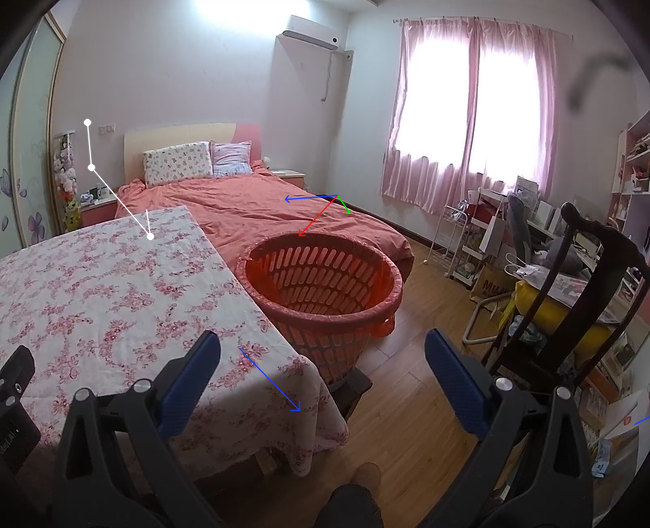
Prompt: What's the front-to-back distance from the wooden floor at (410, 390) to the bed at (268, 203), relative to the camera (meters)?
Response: 0.57 metres

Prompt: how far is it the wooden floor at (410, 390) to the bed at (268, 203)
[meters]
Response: 1.36 metres

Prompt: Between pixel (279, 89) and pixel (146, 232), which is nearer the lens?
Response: pixel (146, 232)

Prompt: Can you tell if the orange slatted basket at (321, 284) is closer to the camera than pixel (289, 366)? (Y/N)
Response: N

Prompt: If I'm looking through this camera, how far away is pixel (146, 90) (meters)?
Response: 1.47 metres

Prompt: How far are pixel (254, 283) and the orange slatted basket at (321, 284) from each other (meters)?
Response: 0.19 metres

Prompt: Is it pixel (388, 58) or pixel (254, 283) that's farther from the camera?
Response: pixel (388, 58)

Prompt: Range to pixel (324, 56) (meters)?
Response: 2.43 metres

